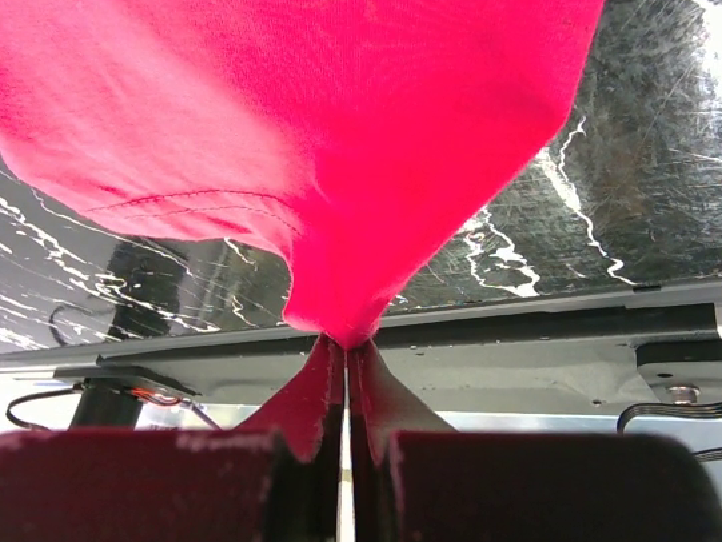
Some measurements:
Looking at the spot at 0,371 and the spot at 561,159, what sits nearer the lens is the spot at 561,159.
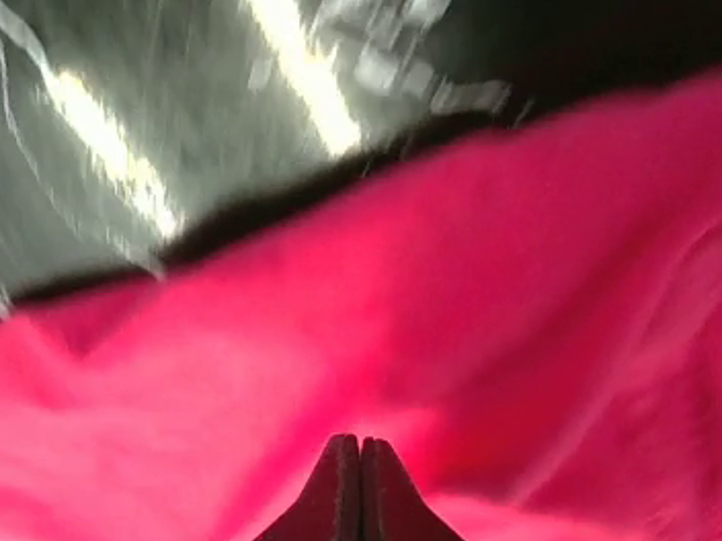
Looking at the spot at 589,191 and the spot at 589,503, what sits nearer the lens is the spot at 589,191.
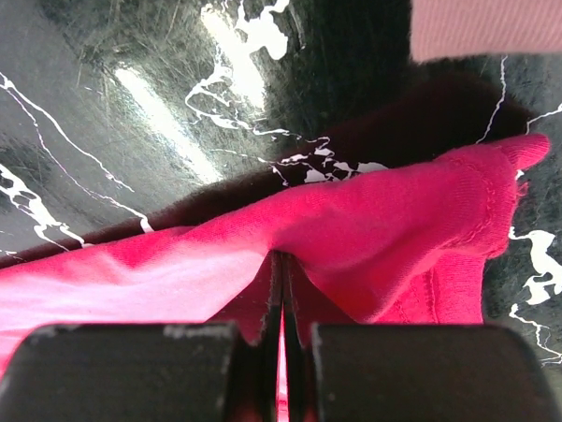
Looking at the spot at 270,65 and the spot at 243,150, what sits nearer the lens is the spot at 270,65.
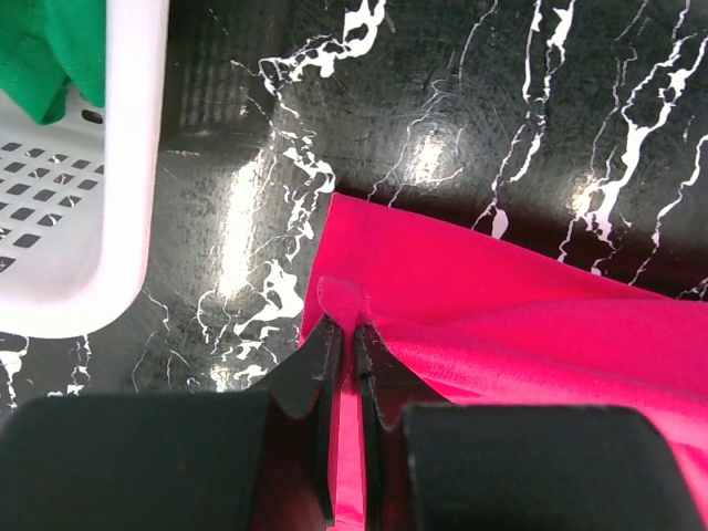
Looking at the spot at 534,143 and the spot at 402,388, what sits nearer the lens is the spot at 402,388.
